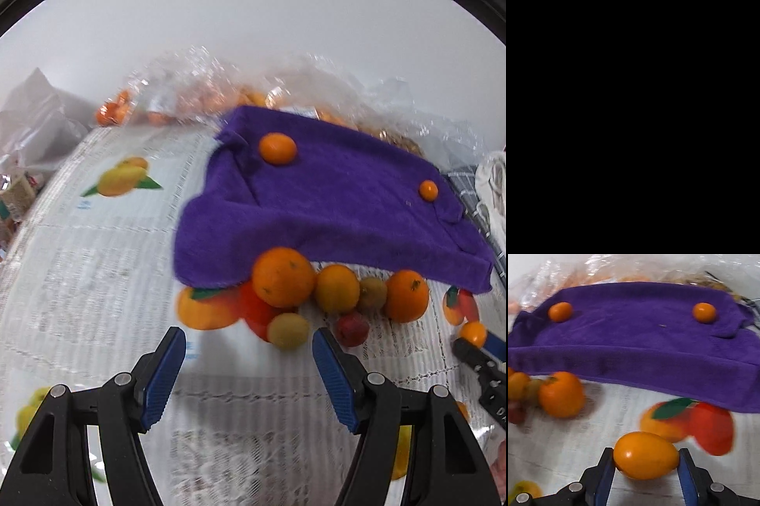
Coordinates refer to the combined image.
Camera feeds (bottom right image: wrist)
Determine the physical width of the oval orange kumquat at [646, 455]. I need it in m. Just the number.
Answer: 0.039
